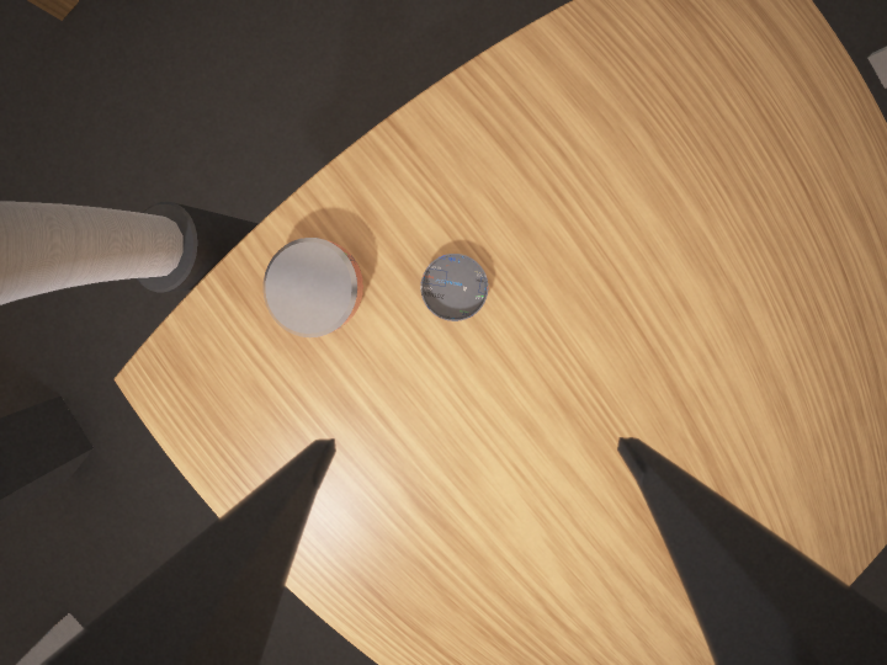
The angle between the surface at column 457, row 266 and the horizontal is 0 degrees.
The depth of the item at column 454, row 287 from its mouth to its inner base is 1.1 centimetres.
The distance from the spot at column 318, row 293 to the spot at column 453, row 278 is 11.8 centimetres.
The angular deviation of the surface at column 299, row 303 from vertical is 90 degrees.
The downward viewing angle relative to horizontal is 83 degrees.
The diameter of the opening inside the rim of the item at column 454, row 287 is 5.6 centimetres.
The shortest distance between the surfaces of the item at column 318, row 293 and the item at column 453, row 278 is 5.1 centimetres.
